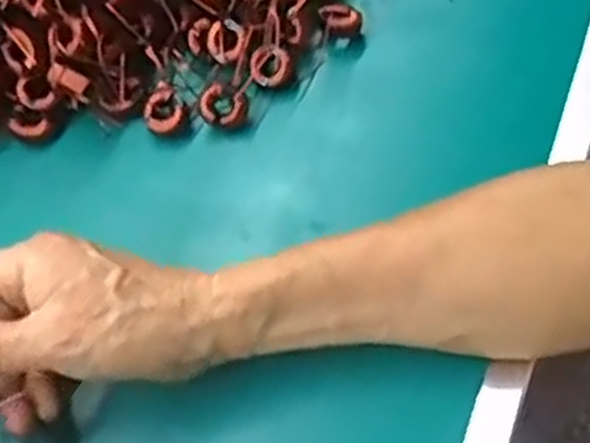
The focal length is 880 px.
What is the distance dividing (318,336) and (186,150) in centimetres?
15.4

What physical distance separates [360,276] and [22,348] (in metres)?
0.14

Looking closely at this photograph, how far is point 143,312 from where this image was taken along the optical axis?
1.255 feet

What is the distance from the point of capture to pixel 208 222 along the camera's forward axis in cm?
47.4

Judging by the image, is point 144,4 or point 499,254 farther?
point 144,4

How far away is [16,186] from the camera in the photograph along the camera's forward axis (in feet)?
1.64

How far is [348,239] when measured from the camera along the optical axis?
0.40 m

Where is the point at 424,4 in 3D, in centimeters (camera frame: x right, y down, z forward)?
(7.9, -13.3, 52.5)

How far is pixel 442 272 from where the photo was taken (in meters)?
0.39

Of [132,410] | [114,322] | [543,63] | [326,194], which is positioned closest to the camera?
[114,322]

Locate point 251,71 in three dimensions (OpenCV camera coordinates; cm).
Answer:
(-2.5, -8.9, 51.1)

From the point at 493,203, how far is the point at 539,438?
775 millimetres

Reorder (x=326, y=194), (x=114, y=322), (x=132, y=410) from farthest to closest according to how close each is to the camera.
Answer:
(x=326, y=194)
(x=132, y=410)
(x=114, y=322)

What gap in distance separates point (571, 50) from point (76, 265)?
0.61 meters

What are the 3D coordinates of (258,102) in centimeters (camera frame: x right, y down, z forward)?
(-2.2, -7.1, 51.7)

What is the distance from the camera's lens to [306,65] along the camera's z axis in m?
0.53

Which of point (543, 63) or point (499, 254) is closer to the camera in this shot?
point (499, 254)

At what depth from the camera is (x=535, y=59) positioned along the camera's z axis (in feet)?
2.72

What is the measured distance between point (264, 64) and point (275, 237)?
0.367 feet

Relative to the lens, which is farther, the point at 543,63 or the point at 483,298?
the point at 543,63

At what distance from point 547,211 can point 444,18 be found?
18.9cm

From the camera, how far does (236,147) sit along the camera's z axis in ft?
1.63

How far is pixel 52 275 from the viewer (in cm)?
38.5
